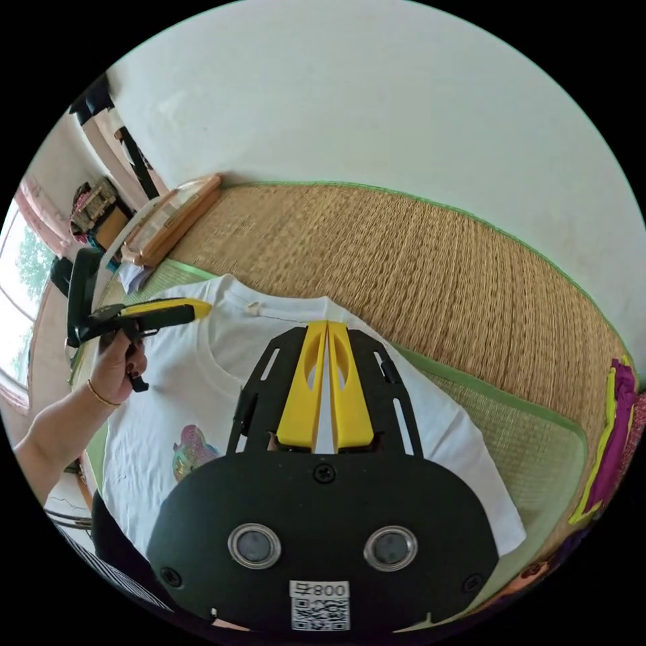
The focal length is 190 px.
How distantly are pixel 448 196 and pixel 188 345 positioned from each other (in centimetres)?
47.1

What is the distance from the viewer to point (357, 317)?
203mm

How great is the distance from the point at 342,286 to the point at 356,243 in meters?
0.07

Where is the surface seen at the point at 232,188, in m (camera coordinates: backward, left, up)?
(-0.402, 0.259, 0.390)

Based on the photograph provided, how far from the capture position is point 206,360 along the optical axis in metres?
0.21

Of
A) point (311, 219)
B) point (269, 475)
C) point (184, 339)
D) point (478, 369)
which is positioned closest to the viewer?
point (269, 475)

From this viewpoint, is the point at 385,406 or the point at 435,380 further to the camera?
the point at 435,380

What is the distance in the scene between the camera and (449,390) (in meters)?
0.16

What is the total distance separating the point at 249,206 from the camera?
1.100ft

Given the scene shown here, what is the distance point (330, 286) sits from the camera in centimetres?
22.3

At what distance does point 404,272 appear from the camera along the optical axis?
8.32 inches

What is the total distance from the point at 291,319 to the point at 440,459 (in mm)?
212

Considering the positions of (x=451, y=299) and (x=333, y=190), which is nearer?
(x=451, y=299)

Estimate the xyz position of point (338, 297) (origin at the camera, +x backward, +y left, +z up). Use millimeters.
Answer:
(-216, -15, 37)

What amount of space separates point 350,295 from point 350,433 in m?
0.17

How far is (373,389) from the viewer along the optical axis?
0.247ft

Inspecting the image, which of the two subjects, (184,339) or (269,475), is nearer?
(269,475)

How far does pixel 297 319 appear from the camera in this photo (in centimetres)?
21.0

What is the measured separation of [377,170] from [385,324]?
279mm

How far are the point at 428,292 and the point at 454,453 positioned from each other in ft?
0.57

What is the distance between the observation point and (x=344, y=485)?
1.64 inches

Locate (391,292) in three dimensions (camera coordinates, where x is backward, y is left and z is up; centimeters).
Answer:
(-20.5, -7.5, 4.2)

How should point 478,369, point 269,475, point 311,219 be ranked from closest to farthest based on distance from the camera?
point 269,475 < point 478,369 < point 311,219
